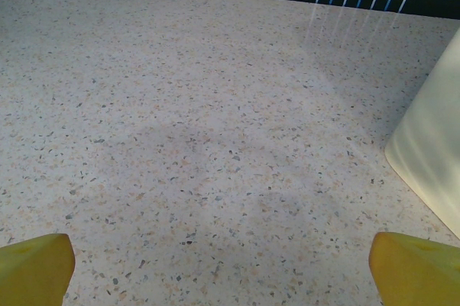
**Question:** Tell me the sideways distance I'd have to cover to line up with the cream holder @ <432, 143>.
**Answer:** 12.8 cm right

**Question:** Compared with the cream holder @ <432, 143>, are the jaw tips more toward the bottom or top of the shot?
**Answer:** Bottom

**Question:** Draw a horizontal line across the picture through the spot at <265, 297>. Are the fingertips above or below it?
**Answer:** Above

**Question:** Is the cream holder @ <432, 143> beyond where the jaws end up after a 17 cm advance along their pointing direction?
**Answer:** No

